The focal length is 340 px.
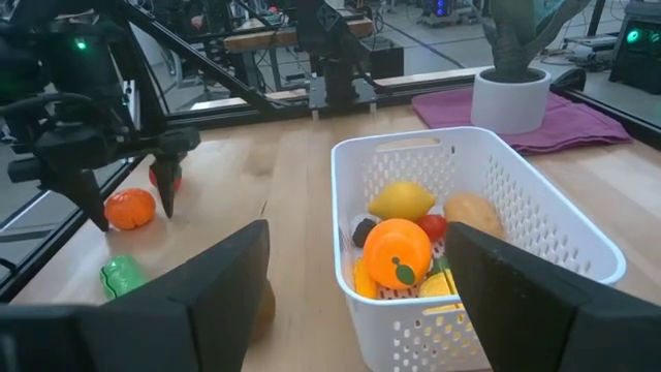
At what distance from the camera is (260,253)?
3.75 inches

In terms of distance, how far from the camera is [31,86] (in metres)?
0.312

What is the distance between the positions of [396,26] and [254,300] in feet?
16.112

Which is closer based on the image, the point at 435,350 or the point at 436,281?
the point at 435,350

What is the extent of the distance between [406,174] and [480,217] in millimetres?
83

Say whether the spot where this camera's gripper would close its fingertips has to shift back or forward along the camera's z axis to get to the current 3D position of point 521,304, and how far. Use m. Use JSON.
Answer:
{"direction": "back", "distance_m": 0.036}

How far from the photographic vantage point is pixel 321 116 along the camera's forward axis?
24.31 inches

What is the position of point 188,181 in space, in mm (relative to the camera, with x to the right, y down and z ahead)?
(-198, -4, 473)

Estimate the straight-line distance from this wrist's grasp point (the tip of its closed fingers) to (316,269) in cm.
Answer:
20.7

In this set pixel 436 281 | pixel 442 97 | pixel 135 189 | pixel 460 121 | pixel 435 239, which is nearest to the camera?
pixel 436 281

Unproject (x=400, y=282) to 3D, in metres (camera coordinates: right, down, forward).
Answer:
(0.054, 0.075, 0.256)

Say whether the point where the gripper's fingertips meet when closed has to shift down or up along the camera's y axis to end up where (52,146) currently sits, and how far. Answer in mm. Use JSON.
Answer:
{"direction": "up", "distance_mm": 53}

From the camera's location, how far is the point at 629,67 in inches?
107.93

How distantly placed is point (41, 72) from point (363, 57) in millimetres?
463

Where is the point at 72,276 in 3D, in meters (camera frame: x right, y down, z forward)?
(-0.256, 0.092, 0.332)

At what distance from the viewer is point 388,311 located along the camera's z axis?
166mm

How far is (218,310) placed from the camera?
0.232ft

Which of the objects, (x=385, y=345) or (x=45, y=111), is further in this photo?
(x=45, y=111)

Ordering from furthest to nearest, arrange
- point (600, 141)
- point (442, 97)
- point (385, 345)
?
point (442, 97), point (600, 141), point (385, 345)

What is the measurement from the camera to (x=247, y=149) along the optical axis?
1.767 ft

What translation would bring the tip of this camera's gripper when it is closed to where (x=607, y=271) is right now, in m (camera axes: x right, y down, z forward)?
(0.136, 0.027, 0.066)

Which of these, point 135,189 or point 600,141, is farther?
point 600,141

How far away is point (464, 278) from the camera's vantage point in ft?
0.333

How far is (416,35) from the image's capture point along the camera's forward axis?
4211mm

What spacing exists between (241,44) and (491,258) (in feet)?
5.958

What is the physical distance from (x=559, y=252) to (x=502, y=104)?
0.970 feet

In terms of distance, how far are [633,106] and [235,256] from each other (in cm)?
329.6
